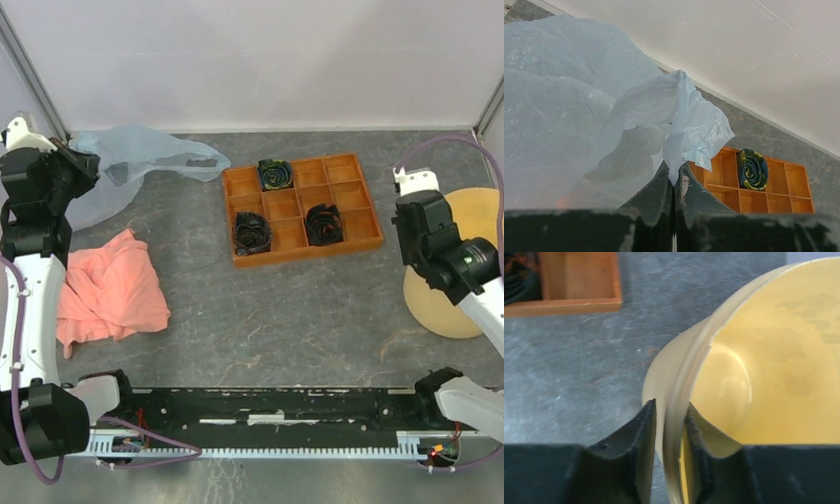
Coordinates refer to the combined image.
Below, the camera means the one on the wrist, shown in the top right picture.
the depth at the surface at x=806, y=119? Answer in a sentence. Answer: The estimated depth of the surface at x=806, y=119 from the camera is 0.750 metres.
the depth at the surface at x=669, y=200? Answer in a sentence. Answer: The estimated depth of the surface at x=669, y=200 from the camera is 0.090 metres.
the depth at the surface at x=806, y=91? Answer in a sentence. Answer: The estimated depth of the surface at x=806, y=91 from the camera is 0.652 metres.
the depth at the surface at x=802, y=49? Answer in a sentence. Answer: The estimated depth of the surface at x=802, y=49 from the camera is 0.543 metres.
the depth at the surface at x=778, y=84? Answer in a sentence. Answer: The estimated depth of the surface at x=778, y=84 from the camera is 0.640 metres.
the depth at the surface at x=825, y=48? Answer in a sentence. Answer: The estimated depth of the surface at x=825, y=48 from the camera is 0.533 metres.
